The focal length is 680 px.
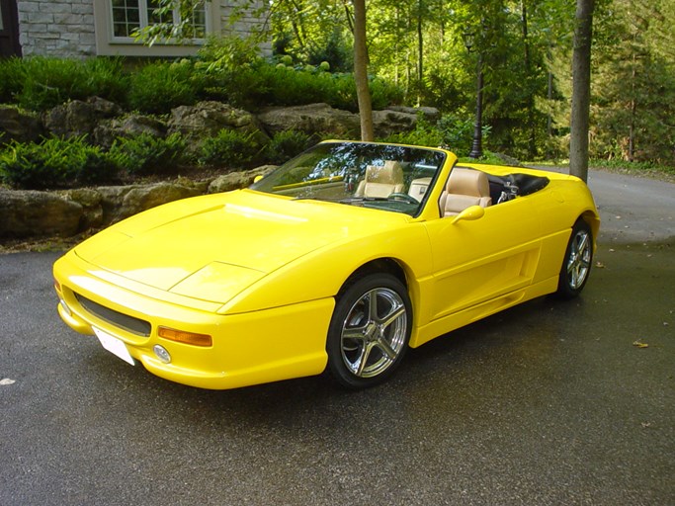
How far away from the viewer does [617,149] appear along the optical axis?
89.5 feet

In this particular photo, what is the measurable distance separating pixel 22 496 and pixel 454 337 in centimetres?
286

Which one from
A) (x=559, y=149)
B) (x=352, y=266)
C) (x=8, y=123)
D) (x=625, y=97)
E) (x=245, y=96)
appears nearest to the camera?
(x=352, y=266)

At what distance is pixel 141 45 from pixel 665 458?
13.7 m

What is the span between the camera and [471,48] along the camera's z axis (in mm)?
10031

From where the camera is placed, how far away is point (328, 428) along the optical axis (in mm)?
3299

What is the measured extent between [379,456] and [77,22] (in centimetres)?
1379

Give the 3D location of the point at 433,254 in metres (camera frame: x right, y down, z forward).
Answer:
(0.56, 0.01, 3.95)

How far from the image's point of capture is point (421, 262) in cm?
387

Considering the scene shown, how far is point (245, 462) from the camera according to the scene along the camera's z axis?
9.77 ft

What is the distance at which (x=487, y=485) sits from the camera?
282 cm

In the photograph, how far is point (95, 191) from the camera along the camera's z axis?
7945 mm

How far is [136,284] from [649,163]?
25154 millimetres

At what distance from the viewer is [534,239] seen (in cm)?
478

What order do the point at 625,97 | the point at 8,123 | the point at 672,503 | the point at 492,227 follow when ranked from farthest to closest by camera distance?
the point at 625,97
the point at 8,123
the point at 492,227
the point at 672,503

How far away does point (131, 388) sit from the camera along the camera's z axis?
3.68 metres

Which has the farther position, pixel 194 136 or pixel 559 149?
pixel 559 149

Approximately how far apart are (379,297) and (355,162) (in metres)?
1.28

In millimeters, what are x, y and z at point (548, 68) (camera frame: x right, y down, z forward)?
(9311, -8153, 30078)

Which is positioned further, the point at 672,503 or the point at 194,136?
the point at 194,136

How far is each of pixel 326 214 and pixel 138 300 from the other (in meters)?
1.29

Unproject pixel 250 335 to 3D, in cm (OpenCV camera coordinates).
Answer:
(-39, 37, 309)

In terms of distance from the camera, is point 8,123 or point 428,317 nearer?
point 428,317
